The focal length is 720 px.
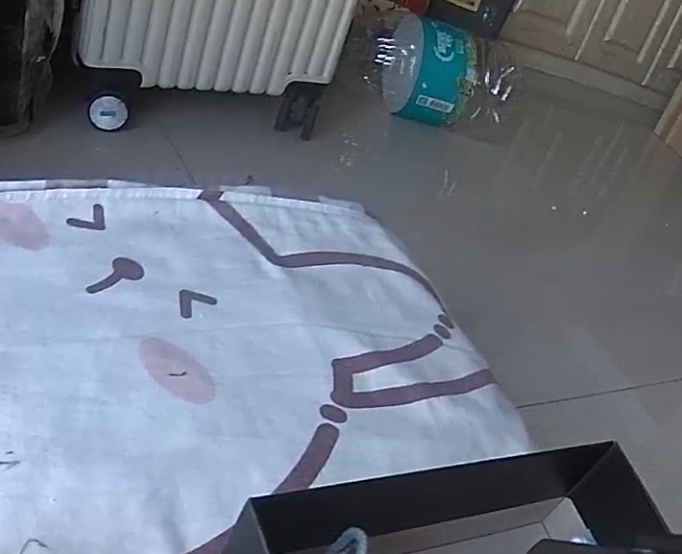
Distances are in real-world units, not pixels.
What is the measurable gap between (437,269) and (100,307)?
1.796 feet

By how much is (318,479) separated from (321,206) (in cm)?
23.3

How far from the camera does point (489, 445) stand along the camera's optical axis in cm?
39.4

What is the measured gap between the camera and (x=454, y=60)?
1.10 m

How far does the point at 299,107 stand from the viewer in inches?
38.45

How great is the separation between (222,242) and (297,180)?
472 millimetres

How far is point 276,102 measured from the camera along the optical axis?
41.87 inches

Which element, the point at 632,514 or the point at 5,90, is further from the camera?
the point at 5,90

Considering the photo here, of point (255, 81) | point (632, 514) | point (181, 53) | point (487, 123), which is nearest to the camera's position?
point (632, 514)

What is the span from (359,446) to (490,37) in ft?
3.95

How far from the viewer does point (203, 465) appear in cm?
31.2

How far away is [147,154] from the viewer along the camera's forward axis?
0.84 metres

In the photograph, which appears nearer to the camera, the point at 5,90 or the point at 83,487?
the point at 83,487

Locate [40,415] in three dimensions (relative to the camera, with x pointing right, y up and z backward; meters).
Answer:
(-0.135, -0.061, -0.300)

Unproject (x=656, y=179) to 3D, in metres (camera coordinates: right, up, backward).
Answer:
(0.733, 0.249, -1.538)

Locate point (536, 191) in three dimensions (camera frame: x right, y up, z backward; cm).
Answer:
(32.7, 14.9, -116.3)

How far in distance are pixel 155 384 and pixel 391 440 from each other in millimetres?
126

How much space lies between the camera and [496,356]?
0.77 m

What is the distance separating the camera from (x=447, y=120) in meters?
1.17

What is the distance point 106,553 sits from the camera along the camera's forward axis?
0.26 meters

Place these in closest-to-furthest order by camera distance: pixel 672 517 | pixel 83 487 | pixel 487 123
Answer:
1. pixel 83 487
2. pixel 672 517
3. pixel 487 123

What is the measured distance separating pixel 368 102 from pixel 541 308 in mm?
486

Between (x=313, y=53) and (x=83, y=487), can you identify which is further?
(x=313, y=53)
